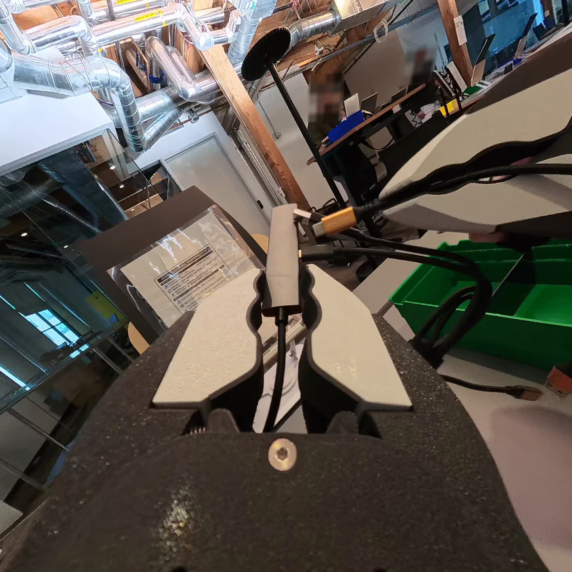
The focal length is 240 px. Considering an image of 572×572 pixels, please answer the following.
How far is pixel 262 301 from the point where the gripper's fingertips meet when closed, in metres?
0.02

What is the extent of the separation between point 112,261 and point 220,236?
0.712 feet

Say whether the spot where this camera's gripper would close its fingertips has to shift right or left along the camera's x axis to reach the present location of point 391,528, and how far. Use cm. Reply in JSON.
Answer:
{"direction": "right", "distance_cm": 1.9}

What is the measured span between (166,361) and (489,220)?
0.518 ft

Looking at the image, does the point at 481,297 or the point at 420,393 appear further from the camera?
the point at 481,297

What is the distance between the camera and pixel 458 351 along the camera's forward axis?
417 mm

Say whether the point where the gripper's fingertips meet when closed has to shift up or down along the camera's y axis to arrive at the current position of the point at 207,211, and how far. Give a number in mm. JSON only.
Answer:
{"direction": "up", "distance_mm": 146}

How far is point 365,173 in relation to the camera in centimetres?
270.8

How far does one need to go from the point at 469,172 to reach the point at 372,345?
12.0 cm

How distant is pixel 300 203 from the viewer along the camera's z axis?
3106 millimetres

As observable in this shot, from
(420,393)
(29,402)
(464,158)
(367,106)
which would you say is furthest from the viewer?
(29,402)

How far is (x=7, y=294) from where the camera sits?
4.94 metres

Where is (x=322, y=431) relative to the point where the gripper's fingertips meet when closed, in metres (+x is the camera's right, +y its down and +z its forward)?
(0.060, 0.242, 0.242)

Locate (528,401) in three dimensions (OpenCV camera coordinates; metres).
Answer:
(0.313, 0.149, 0.309)

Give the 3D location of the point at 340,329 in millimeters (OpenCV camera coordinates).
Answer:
(20, 16, 86)

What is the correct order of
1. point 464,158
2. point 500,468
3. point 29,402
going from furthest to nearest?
point 29,402 → point 500,468 → point 464,158

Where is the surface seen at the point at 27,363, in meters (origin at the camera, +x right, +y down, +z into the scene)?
(-4.685, 1.396, 4.350)

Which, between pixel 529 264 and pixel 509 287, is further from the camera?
pixel 529 264

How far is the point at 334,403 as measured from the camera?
67 millimetres

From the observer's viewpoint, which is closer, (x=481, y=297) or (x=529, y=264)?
(x=481, y=297)

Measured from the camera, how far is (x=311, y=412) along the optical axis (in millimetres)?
424

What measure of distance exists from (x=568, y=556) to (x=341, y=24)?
5.62 m

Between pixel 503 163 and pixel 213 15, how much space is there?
3.54 m

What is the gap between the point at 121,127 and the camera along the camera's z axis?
2767 mm

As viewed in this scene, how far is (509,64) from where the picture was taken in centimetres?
355.1

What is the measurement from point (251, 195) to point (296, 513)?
4.56m

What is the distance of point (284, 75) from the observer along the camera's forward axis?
4633 millimetres
